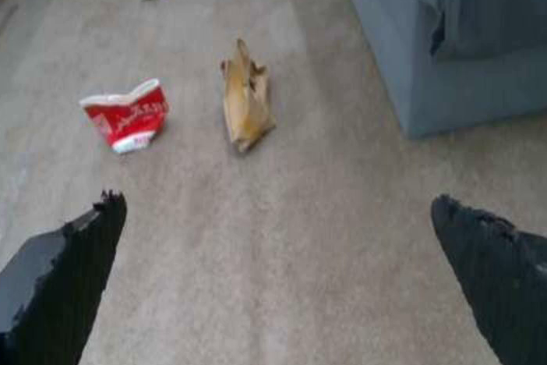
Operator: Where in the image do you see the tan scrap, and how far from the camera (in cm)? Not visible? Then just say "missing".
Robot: (245, 94), 65.1 centimeters
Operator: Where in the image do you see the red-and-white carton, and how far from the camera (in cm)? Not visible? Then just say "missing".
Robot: (127, 115), 71.2 centimeters
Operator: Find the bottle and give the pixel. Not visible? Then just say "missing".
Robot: missing
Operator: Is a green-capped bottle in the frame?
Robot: no
